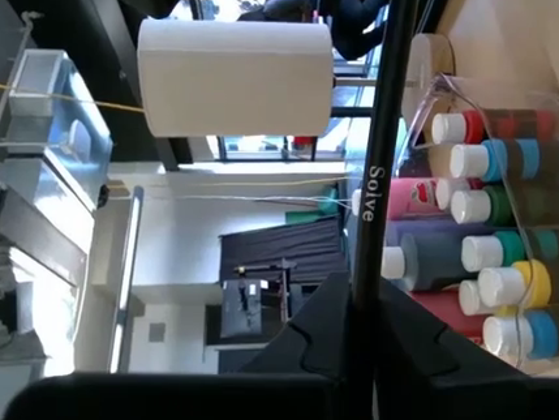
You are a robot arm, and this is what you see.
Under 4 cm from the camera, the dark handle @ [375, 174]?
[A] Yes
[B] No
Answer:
[B]
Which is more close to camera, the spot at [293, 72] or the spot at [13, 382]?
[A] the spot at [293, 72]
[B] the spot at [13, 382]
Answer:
[A]
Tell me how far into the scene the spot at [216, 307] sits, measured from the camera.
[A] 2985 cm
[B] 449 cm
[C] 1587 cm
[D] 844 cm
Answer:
[B]
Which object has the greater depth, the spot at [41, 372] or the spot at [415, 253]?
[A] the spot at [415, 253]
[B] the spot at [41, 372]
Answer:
[B]
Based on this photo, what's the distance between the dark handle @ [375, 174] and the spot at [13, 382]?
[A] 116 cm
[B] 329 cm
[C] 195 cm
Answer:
[B]
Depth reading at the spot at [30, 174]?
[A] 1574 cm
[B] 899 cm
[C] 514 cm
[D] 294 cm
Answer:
[D]
